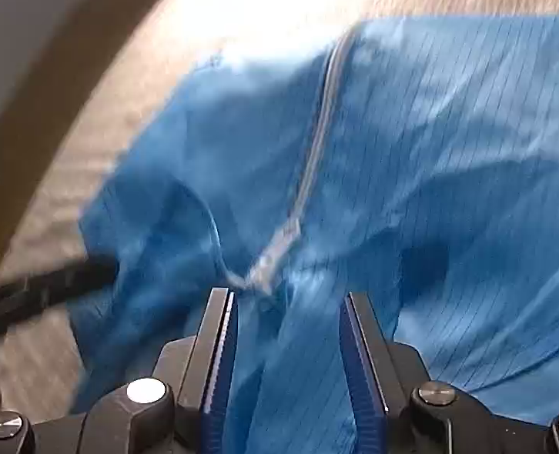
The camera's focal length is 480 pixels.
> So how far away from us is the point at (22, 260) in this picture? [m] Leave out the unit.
0.524
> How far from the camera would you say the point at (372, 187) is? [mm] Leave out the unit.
200
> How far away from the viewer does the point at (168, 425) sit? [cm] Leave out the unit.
7.6
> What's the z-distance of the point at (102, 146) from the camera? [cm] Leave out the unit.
53.6
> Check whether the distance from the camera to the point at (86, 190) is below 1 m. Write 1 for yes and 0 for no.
1
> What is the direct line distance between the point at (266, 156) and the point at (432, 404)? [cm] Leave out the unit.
18.9
